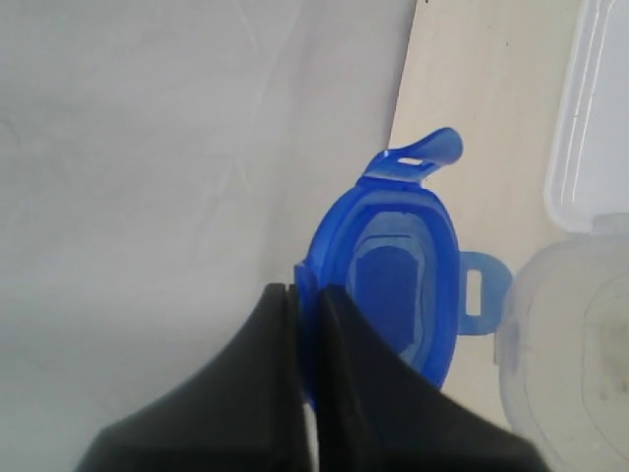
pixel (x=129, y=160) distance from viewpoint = 18.4 inches
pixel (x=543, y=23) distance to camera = 15.9 inches
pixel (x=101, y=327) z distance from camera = 18.1 inches
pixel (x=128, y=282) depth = 18.5 inches
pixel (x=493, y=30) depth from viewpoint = 18.0 inches
